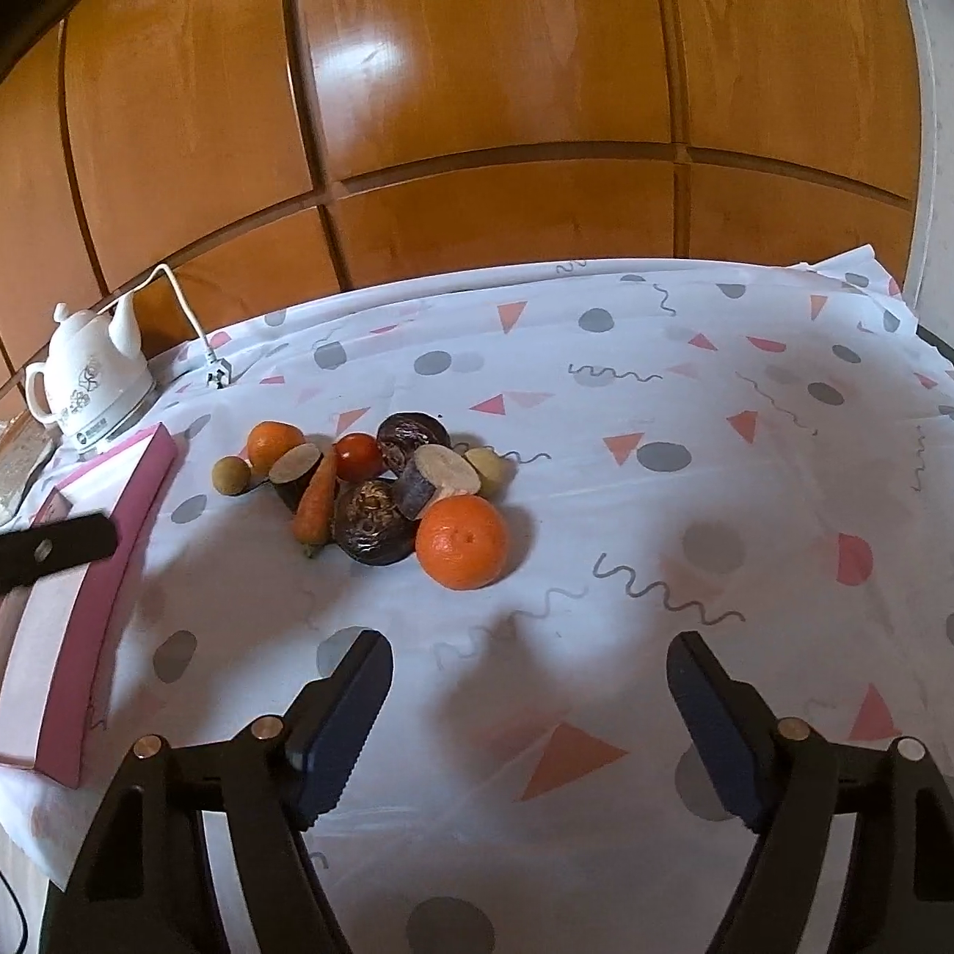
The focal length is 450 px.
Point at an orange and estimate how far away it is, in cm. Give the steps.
Position in the image: (462, 538)
Opposite edges: (462, 496), (462, 589)
Size in pixels = 589 - 496 = 93 px
True size ≈ 3.7 cm
Depth = focal length * true size / size in pixels = 450 * 3.7 / 93 = 17.9 cm
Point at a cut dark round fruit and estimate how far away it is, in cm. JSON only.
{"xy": [373, 531], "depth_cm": 19.4}
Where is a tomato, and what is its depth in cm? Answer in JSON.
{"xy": [360, 459], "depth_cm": 23.8}
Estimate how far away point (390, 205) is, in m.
0.385
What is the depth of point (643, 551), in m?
0.195
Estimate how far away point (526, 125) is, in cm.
33.2
